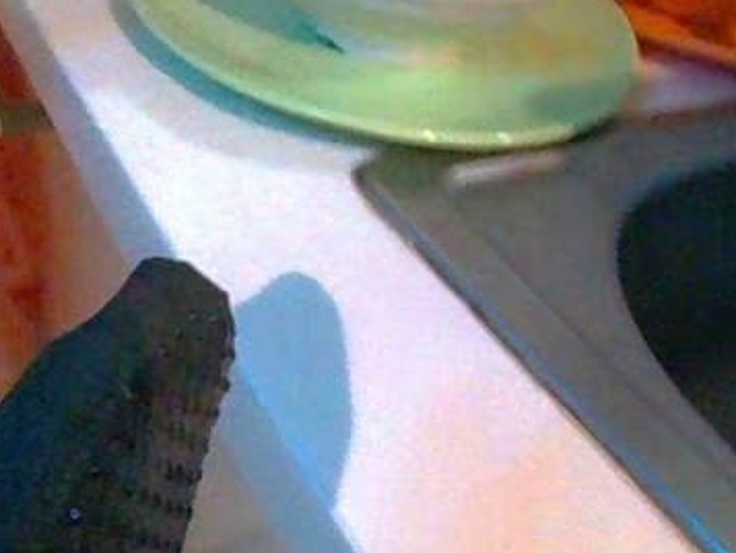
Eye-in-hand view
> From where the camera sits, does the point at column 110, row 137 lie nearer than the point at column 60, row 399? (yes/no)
No.
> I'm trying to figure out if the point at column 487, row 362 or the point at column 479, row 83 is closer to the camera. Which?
The point at column 487, row 362.
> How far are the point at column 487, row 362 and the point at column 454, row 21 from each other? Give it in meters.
Around 0.136 meters.
